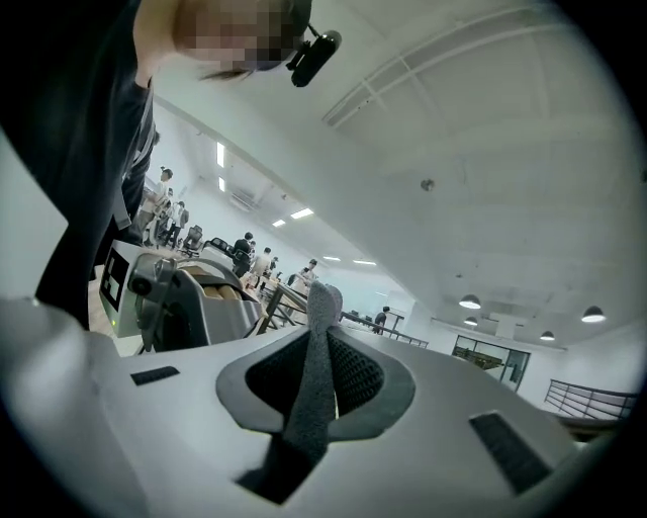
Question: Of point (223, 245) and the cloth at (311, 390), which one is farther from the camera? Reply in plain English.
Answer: From the camera's viewpoint, the farther of the cloth at (311, 390) and point (223, 245) is point (223, 245).

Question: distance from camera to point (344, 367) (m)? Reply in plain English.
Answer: The z-distance from the camera to point (344, 367) is 0.082m.

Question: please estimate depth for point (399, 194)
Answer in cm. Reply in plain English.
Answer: The estimated depth of point (399, 194) from the camera is 281.9cm.

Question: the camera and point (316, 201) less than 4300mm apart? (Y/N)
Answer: Y

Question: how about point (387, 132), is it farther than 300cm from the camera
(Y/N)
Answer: N

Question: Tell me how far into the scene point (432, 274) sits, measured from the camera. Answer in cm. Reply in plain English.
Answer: From the lens, point (432, 274) is about 400.1cm away.

